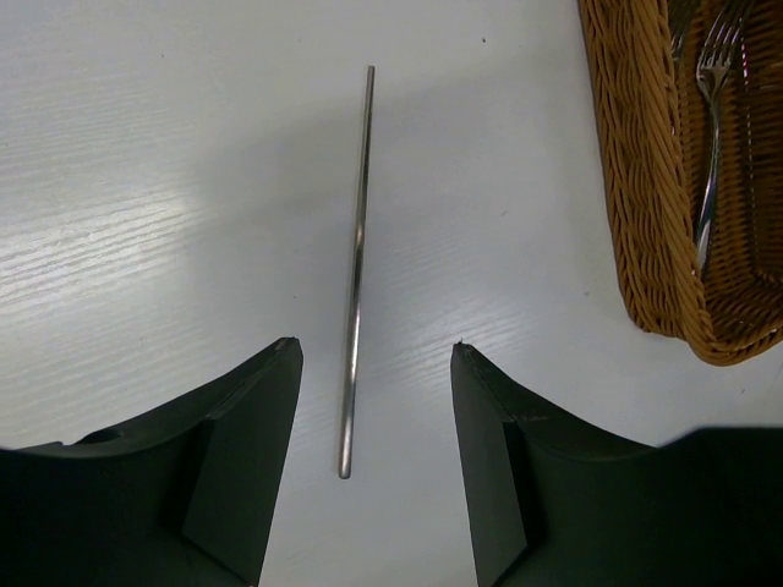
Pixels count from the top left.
[request] What depth does the camera see the wicker tray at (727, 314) at, in cm? Answer in a sentence.
[reply] From the viewpoint of this photo, the wicker tray is 33.0 cm away.
[request] Which way should I jog the tool to line it up with the wicker tray, left or right? Answer in a sentence.
[reply] The side of the gripper that the wicker tray is on is the right.
[request] Along the approach axis, how far is the fork at (722, 43) ahead of the jaws, in cm? Answer in a sentence.
[reply] The axial distance from the jaws to the fork at (722, 43) is 24.4 cm.
[request] Which way, and how far, should the hand shift sideways to be centered on the fork at (722, 43), in cm? Answer in a sentence.
[reply] The sideways correction needed to align the end effector with the fork at (722, 43) is 21.9 cm to the right.
